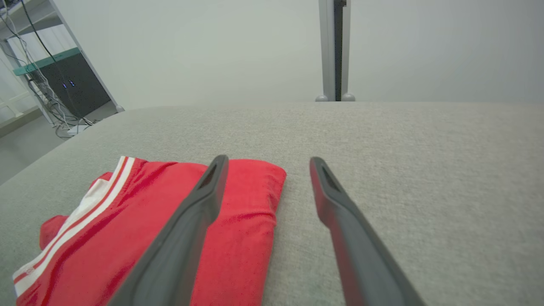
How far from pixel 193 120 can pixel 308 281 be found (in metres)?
0.336

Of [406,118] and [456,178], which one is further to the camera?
[406,118]

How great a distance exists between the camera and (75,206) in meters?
0.247

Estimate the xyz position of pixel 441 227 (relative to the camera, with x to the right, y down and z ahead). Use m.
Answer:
(0.125, 0.057, 0.147)

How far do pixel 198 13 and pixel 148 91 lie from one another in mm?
435

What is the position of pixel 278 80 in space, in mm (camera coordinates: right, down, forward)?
(23, -220, 658)

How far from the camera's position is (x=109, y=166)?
30.8 cm

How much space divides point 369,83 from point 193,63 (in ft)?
1.878

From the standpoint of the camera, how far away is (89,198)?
0.204 meters

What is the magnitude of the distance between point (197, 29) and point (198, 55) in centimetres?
8.1

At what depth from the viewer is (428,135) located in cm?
23.2

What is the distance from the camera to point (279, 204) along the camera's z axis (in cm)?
19.1

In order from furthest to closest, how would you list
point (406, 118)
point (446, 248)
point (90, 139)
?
point (90, 139), point (406, 118), point (446, 248)

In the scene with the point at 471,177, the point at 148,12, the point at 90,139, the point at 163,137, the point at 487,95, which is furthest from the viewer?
the point at 148,12

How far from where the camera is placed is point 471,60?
470 mm

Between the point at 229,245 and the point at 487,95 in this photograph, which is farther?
the point at 487,95

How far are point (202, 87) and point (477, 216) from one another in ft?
2.613

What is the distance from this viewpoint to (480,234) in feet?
0.452

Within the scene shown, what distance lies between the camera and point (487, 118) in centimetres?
24.3

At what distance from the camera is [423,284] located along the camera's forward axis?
12.3 centimetres

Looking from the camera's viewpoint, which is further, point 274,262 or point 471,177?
point 471,177

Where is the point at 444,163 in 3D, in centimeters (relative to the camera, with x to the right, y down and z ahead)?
(16.4, 1.3, 19.3)

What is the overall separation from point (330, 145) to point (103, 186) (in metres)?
0.251
